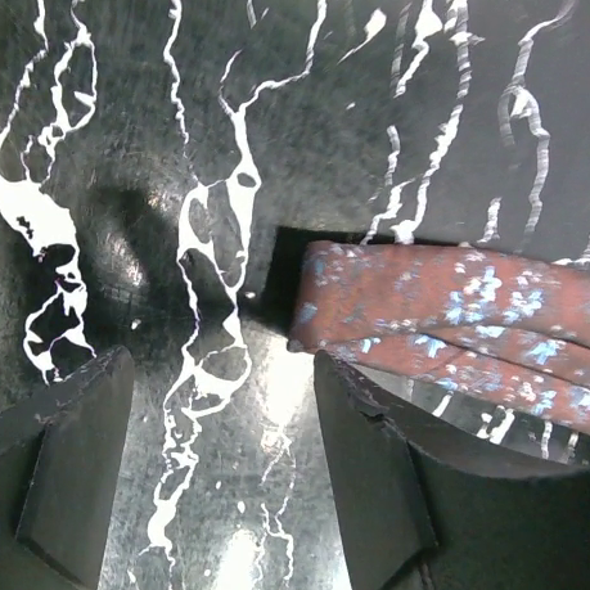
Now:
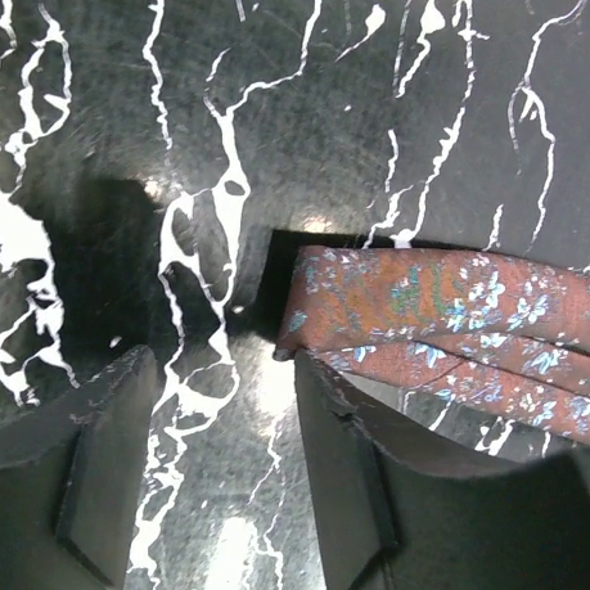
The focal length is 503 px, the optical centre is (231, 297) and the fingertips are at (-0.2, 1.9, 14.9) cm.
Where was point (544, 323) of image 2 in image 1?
[540, 316]
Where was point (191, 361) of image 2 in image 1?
[206, 344]
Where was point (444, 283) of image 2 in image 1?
[443, 277]
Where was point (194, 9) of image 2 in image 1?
[210, 14]
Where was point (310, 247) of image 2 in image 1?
[318, 242]
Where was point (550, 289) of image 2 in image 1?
[545, 283]
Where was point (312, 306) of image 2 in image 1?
[321, 298]
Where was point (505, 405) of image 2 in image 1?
[506, 394]
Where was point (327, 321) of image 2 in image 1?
[335, 313]
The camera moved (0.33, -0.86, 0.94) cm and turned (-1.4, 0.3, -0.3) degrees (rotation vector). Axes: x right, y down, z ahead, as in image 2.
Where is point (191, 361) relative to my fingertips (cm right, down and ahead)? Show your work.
Match in image 1: (206, 344)
Lens distortion: small
With the camera's turn undone = (206, 344) rotated by (1.4, -0.3, 0.3) degrees = (203, 332)
Parallax in y = 332 - 361 = -29 px
Pixels from centre = 332 - 297 = 35 px
Depth = (focal length * move down - pixels from centre * move ahead) / parallax = (503 * (-0.86) - 35 * 0.94) / (-29) = (-432.58 - 32.9) / (-29) = -465.48 / (-29) = 16.1 cm
Right of the camera = (x - centre x) * depth / focal length = (191 - 231) * 16.1 / 503 = -1.3 cm
Down from the camera = (y - centre y) * depth / focal length = (361 - 297) * 16.1 / 503 = 2.0 cm
Offset = (right, down, depth) - fingertips = (-1.3, 2.0, 16.1) - (-0.2, 1.9, 14.9) = (-1.1, 0.1, 1.2) cm
Between the fingers? maybe
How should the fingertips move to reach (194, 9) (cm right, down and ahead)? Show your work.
Match in image 1: (210, 14)
Lens distortion: small
With the camera's turn undone = (210, 14) rotated by (1.4, -0.3, 0.3) degrees = (209, -3)
Parallax in x = 209 - 194 = 15 px
Pixels from centre = 209 - 231 = -22 px
Depth = (focal length * move right - pixels from centre * move ahead) / parallax = (503 * 0.33 - (-22) * 0.94) / 15 = (165.99 - (-20.68)) / 15 = 186.67 / 15 = 12.4 cm
Right of the camera = (x - centre x) * depth / focal length = (194 - 231) * 12.4 / 503 = -0.9 cm
Down from the camera = (y - centre y) * depth / focal length = (9 - 297) * 12.4 / 503 = -7.1 cm
Offset = (right, down, depth) - fingertips = (-0.9, -7.1, 12.4) - (-0.2, 1.9, 14.9) = (-0.7, -9.0, -2.5) cm
Between the fingers? no
